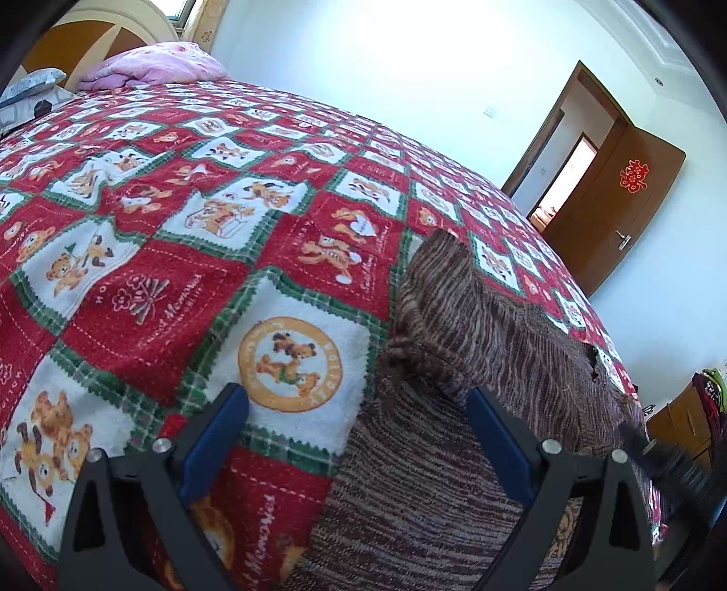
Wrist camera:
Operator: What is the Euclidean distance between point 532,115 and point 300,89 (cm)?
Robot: 181.5 cm
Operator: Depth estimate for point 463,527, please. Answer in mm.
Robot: 93 mm
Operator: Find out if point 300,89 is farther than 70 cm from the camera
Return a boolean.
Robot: true
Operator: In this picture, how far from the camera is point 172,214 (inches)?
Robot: 6.6 in
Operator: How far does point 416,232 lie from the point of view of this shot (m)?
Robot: 0.282 m
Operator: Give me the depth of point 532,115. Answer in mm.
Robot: 1484 mm
